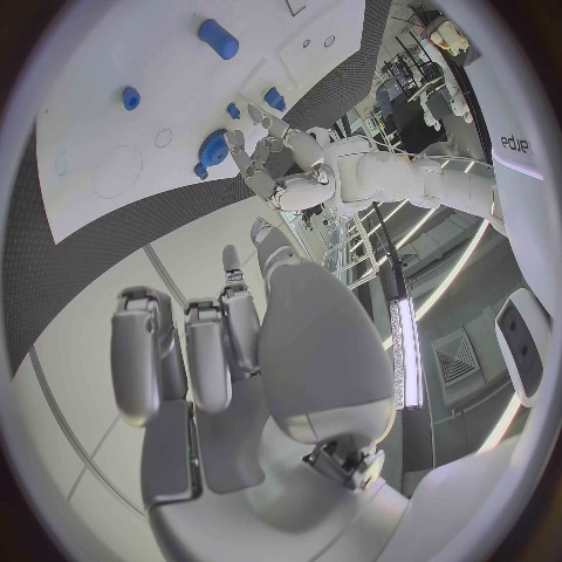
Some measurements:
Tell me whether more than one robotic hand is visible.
Yes, two are visible.
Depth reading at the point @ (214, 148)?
It's 19.9 centimetres away.
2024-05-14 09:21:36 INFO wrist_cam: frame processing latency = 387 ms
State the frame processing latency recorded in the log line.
The recorded frame processing latency is 387 ms.
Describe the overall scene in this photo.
A fisheye view shows a silver robotic hand close to the camera, with a second robotic hand reaching over a white surface that holds several blue parts. Behind them is an indoor space with strip lights and other equipment.
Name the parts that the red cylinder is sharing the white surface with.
The cylinder on the white surface is blue, not red, and it shares the surface with several other blue parts.
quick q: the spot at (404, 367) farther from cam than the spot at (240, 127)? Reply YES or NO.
YES
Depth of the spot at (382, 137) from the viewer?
Looks like 247.7 centimetres.
